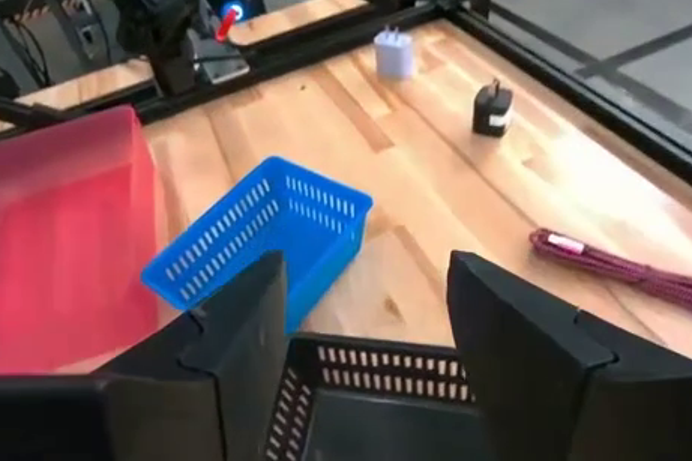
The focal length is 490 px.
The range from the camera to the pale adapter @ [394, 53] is 0.57m.
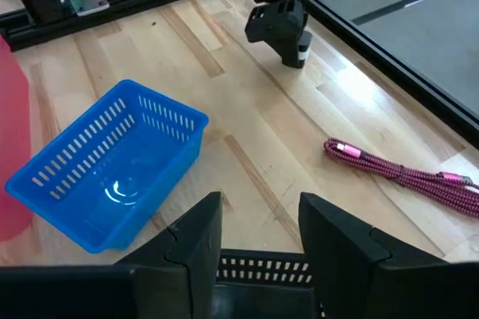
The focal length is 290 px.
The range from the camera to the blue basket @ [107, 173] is 0.31m.
